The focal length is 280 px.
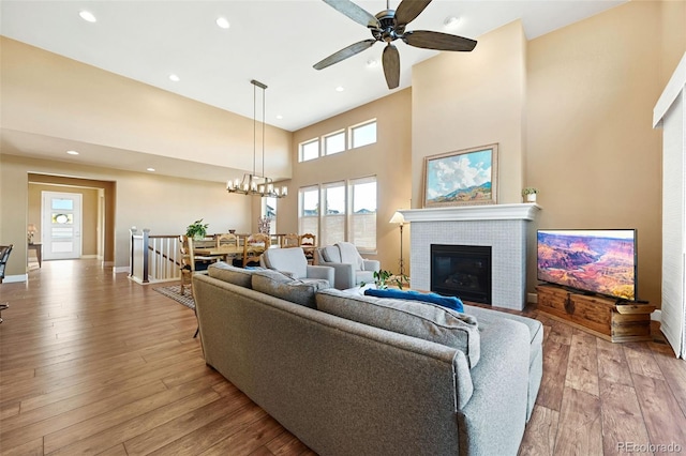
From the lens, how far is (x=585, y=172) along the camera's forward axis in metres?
3.78

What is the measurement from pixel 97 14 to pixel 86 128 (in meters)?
1.94

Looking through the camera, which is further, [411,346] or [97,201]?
[97,201]

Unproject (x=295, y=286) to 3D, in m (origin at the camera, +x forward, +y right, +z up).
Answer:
(1.56, -0.27, -0.33)

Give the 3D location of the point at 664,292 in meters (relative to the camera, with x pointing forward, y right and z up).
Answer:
(2.86, 3.33, -0.67)

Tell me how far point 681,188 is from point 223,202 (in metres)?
9.80

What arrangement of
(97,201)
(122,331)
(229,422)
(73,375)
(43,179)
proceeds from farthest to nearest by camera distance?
(97,201) > (43,179) > (122,331) > (73,375) > (229,422)

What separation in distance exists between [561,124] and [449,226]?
208 cm

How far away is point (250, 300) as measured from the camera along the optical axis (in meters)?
1.67

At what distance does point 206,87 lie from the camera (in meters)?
5.48

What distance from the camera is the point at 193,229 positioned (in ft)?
16.7

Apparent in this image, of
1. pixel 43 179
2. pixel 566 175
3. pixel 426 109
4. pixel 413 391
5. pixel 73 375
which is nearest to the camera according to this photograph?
pixel 413 391

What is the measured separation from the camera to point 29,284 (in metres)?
5.38

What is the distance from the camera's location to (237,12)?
3.62 meters

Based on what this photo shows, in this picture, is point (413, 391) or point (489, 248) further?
point (489, 248)

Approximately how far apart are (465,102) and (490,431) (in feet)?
15.0

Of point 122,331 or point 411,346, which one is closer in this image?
point 411,346

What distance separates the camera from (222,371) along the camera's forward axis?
2.05m

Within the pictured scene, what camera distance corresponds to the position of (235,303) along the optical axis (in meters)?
1.80

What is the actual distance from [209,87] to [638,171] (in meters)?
6.97

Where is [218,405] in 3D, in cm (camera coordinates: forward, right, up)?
(178, -80, -114)

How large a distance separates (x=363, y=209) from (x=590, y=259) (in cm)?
417

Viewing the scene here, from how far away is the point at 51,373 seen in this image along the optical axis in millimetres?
2135
